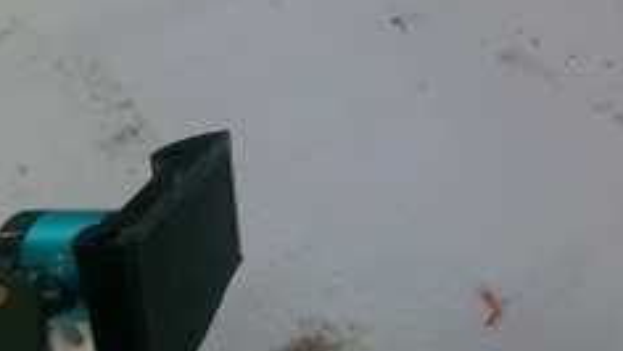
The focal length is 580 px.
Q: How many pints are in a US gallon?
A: Eight pints
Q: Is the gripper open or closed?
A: It's hard to tell, because only one black finger or jaw is clearly visible.
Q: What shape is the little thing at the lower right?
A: Small, bent and irregular
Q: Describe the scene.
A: A pale, whitish surface with scattered dark smudges fills most of the view. A black gripper part with a teal section enters from the lower left. A small orange-red piece lies toward the lower right.
Q: Could you estimate how far the tiny orange scrap at 494,307 is from the camera?
A: 0.152 m.
